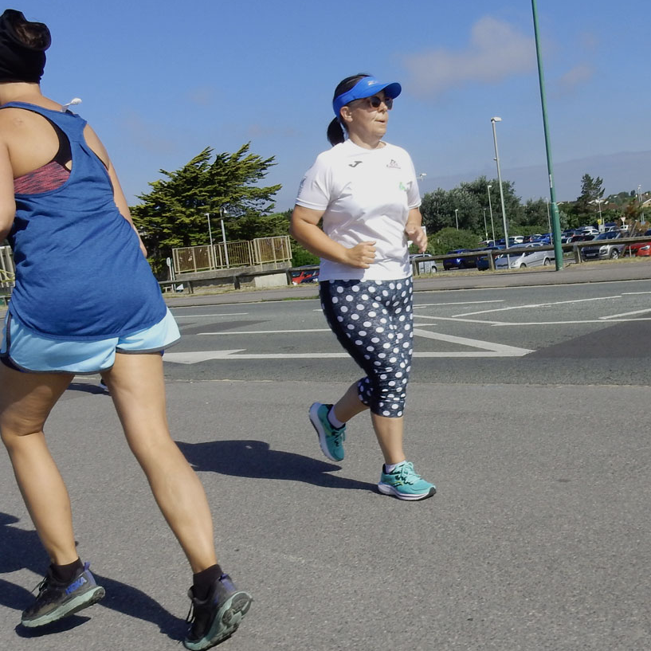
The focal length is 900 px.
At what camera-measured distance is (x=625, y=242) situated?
24937 millimetres

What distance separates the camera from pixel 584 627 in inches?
104

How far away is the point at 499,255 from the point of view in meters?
26.8

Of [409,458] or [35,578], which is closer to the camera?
[35,578]

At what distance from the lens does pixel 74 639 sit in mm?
2929

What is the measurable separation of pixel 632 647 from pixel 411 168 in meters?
2.36

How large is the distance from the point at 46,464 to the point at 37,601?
452 millimetres

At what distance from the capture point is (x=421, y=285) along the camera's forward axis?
21.4 meters

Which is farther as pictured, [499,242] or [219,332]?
[499,242]

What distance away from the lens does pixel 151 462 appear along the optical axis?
9.29 feet

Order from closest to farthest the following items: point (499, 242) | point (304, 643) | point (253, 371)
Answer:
point (304, 643) → point (253, 371) → point (499, 242)

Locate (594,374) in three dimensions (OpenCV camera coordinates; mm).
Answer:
(2114, 388, 7124)

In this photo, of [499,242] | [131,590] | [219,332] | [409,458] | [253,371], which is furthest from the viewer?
[499,242]

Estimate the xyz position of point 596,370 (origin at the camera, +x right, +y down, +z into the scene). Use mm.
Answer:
(2185, 366, 7301)

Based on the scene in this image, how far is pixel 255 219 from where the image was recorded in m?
58.2

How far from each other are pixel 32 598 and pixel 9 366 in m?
1.03

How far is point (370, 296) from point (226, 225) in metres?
54.6

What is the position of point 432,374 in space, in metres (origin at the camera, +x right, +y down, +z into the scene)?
(0.96, 0.44, 8.11)

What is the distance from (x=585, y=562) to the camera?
10.3 feet

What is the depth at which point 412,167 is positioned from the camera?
4177mm

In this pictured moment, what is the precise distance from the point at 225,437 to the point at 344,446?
102cm

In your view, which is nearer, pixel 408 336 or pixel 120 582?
pixel 120 582

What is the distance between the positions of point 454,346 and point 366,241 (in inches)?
236
